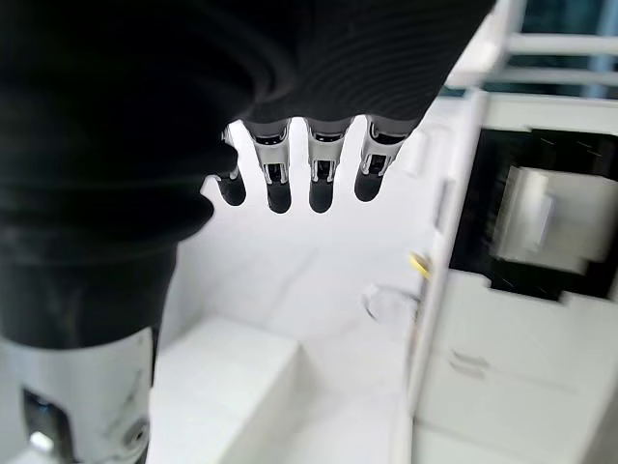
range to the surface at <573, 389> = 52 inches.
range to the surface at <511, 383> = 55 inches.
range to the surface at <580, 247> = 39 inches.
